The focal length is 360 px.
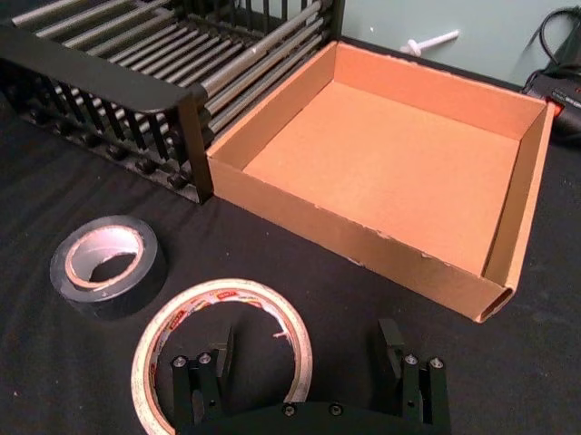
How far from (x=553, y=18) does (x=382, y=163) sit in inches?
9.12

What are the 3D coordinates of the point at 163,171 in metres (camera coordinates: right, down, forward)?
(-0.100, -0.040, 0.276)

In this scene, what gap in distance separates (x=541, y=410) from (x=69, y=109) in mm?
385

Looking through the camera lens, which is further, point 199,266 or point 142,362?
point 199,266

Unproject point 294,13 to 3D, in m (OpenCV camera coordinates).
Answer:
(0.003, -0.272, 0.460)

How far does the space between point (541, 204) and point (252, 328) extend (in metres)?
0.234

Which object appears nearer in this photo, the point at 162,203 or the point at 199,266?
the point at 199,266

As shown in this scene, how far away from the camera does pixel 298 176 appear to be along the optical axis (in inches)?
11.16

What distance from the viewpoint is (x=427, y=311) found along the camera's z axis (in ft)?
0.694

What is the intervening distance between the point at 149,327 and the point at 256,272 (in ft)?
0.227

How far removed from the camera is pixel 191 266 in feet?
0.751

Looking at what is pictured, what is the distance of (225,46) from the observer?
40.3cm

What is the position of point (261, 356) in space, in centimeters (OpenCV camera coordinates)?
(-1.7, 7.3, 19.4)

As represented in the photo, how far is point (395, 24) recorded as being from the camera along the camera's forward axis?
418mm

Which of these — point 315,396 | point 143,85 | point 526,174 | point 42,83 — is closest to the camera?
point 315,396

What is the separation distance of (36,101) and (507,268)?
0.375 meters

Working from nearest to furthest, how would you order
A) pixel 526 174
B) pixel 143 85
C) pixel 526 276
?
pixel 143 85
pixel 526 276
pixel 526 174

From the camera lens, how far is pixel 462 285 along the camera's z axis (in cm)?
19.3

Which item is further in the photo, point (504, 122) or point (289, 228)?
point (504, 122)

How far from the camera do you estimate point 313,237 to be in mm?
238

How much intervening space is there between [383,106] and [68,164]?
0.938ft

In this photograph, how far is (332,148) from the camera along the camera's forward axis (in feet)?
1.003

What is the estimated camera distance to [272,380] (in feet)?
0.612
